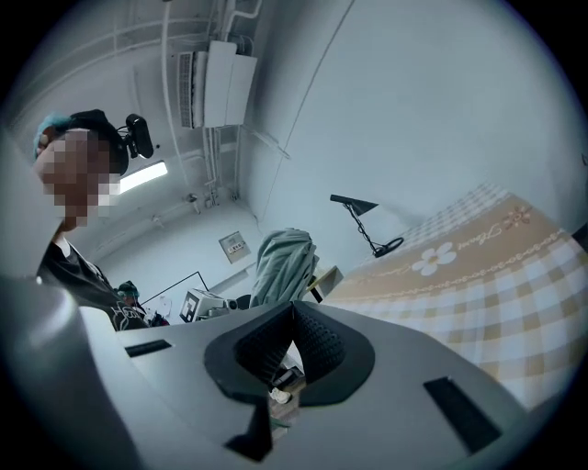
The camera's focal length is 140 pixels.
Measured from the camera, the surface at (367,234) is 116.9 centimetres away.
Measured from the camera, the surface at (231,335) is 5.8 centimetres away.
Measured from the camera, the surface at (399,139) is 65.9 centimetres away.
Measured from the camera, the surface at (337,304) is 63.7 centimetres away.
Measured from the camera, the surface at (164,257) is 206.8 centimetres away.
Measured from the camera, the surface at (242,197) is 308.3 centimetres away.
